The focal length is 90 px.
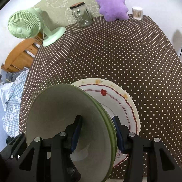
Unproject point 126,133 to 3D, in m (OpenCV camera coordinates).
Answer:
(0.036, 0.043, 0.075)

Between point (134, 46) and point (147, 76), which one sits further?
point (134, 46)

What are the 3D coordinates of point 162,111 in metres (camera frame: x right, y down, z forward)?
(0.173, 0.047, 0.153)

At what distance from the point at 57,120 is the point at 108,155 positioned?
0.092 m

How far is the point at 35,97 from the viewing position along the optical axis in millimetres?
301

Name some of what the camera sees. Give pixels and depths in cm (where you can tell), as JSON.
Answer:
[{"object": "glass jar", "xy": [82, 16]}, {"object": "green desk fan", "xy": [27, 28]}, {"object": "cotton swab container", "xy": [137, 12]}, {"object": "purple plush toy", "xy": [112, 10]}, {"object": "polka-dot table", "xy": [118, 55], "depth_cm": 23.8}, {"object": "flowered plate", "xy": [119, 102], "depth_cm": 15.6}]

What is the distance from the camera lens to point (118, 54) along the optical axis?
241 mm

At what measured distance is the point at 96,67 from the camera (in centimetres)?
24.8

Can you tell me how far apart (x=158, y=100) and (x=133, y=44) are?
198 millimetres

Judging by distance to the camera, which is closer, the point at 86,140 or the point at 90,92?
the point at 86,140

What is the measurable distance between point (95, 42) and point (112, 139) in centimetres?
31.7

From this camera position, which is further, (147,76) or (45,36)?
(45,36)

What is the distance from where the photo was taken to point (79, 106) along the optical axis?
109 mm

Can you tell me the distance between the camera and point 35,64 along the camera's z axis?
388 millimetres

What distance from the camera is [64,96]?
0.382 feet

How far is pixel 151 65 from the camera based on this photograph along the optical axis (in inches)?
7.71

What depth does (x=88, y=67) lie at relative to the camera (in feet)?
0.845
